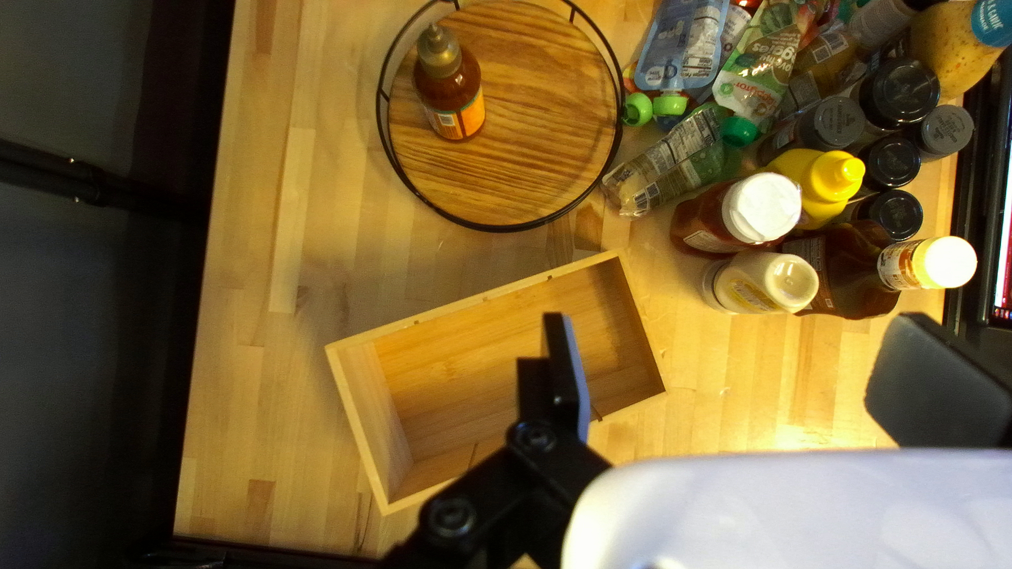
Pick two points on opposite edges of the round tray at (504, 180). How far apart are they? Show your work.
Physical span ≈ 24.4 cm
Edges: (377, 115), (620, 115)
Span in pixels = 620 − 377 = 243 px
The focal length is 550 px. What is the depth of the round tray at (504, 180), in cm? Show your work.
Distance = focal length × physical span / span in pixels = 550 × 24.4 / 243 = 55.2 cm
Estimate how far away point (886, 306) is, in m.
0.435
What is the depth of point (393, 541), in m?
0.571
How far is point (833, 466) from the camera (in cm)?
7.9
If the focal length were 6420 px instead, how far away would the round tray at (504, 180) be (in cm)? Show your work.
Distance = focal length × physical span / span in pixels = 6420 × 24.4 / 243 = 644.6 cm
